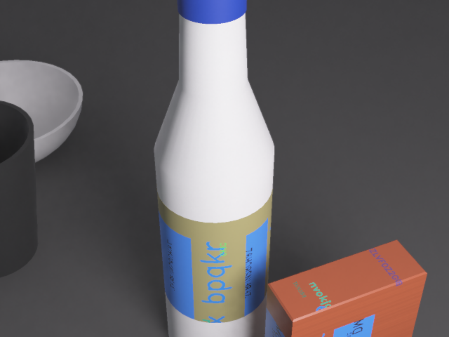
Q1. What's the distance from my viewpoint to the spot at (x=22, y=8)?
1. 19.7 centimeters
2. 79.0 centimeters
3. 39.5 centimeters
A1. 2

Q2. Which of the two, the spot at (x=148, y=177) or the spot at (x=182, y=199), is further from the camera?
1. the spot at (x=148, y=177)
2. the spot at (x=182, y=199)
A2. 1

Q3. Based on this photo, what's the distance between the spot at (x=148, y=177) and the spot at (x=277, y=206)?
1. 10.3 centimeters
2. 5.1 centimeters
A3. 1

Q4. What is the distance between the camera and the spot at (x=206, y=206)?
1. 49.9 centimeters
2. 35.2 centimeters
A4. 2

